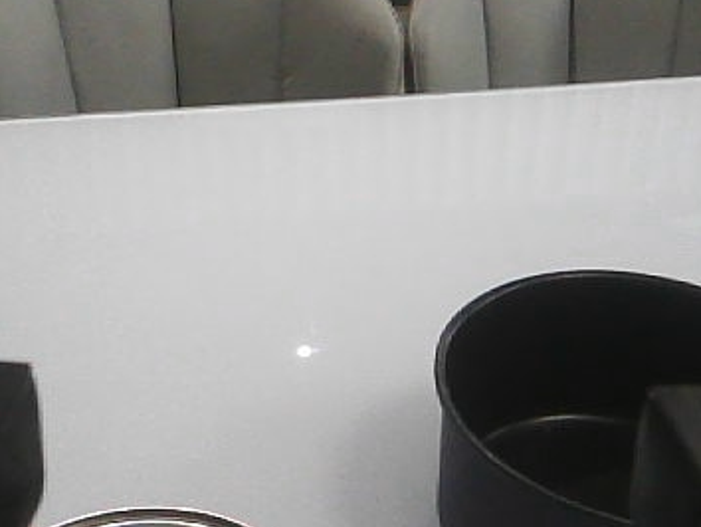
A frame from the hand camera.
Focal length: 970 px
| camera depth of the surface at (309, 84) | 1109 mm |
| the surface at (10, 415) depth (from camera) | 99 mm |
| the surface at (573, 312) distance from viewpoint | 483 mm |
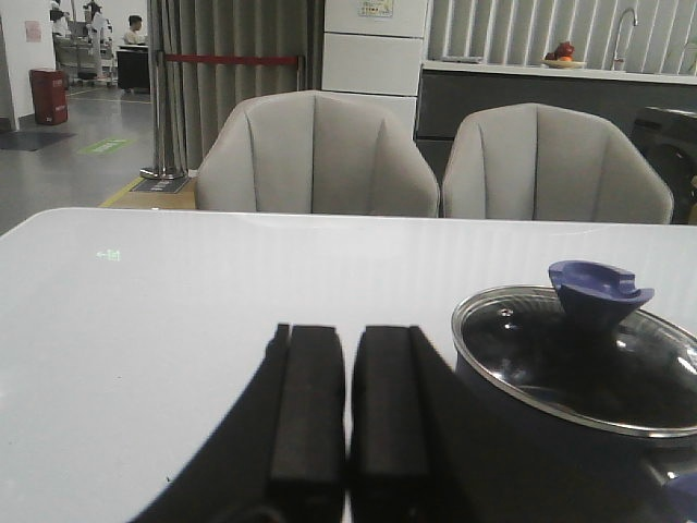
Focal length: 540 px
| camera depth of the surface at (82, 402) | 408 mm |
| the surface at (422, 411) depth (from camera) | 91 mm |
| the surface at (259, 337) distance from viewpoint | 510 mm |
